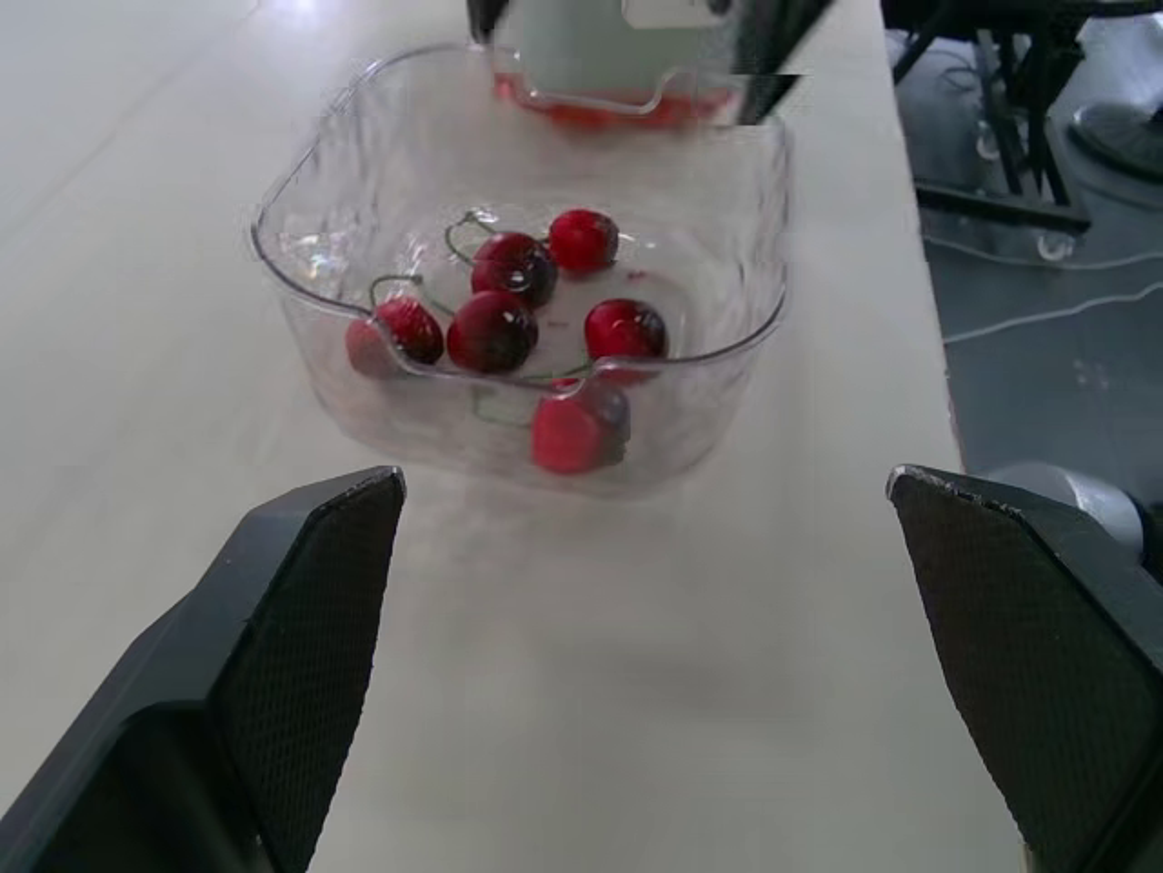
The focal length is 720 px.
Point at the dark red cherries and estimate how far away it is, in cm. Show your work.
Position in the image: (495, 331)
Edges: (447, 331), (538, 331)
Size in the image = 538 - 447 = 91 px
Physical size ≈ 3.2 cm
Depth = focal length * physical size / size in the image = 720 * 3.2 / 91 = 25.3 cm
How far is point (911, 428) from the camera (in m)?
0.26
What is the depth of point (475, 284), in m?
0.27
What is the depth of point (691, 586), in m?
0.21
